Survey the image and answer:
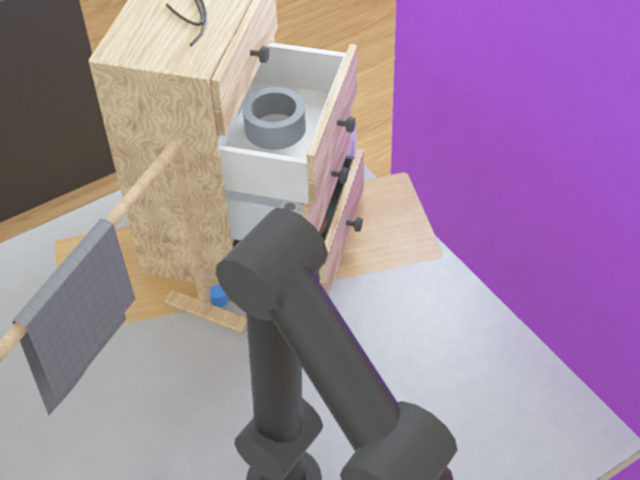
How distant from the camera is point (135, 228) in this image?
5.673 ft

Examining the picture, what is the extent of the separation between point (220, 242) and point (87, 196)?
4.869 feet

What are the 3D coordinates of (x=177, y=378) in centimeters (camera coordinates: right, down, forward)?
(-23.5, 22.9, 166.6)

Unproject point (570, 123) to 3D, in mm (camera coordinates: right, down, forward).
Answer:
(439, -204, 1766)

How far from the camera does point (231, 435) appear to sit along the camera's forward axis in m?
1.590

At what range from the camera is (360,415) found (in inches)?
40.81

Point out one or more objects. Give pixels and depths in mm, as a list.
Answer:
- cylinder (218, 296): 1746 mm

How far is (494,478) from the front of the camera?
152.7 centimetres

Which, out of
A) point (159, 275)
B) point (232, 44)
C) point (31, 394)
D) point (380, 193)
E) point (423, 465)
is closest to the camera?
point (423, 465)

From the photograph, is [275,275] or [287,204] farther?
[287,204]

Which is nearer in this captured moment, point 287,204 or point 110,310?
point 110,310

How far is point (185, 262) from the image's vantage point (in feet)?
5.785

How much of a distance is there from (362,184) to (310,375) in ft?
2.884

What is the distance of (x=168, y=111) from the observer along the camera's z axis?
150.0 cm

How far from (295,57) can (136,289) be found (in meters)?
0.496

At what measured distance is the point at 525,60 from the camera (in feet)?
5.900

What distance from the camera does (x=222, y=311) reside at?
5.714 feet

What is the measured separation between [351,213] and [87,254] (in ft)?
2.120
